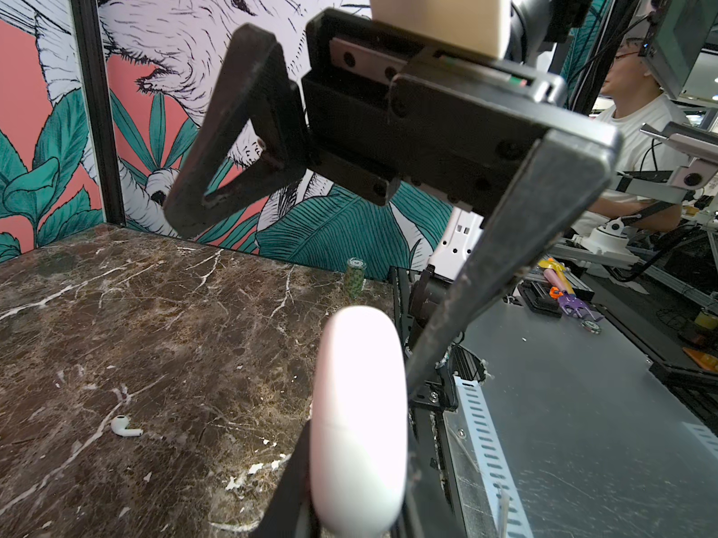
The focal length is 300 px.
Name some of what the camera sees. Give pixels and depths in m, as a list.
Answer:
- white oval charging case (359, 419): 0.059 m
- white earbud (124, 426): 0.325 m

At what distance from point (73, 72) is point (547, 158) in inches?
36.14

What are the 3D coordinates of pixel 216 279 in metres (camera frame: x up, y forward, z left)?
(-0.019, 0.601, 0.285)

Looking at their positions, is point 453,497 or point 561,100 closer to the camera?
point 561,100

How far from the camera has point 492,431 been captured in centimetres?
41.8

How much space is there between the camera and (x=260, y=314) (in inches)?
21.02

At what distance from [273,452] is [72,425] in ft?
0.71

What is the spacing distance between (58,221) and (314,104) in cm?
81.4

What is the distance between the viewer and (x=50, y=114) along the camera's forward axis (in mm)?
590

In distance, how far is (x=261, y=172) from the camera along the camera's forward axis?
0.477 feet

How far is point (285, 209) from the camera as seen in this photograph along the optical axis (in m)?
0.75

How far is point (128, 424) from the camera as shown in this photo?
33.4cm

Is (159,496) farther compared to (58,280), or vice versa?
(58,280)

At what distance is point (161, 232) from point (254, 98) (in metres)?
0.84

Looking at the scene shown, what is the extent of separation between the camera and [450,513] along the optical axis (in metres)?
0.06

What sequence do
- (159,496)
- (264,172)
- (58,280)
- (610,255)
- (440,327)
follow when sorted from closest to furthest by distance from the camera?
1. (440,327)
2. (264,172)
3. (159,496)
4. (58,280)
5. (610,255)

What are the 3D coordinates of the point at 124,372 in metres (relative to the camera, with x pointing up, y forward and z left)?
(-0.123, 0.387, 0.302)

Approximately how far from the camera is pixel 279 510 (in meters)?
0.07
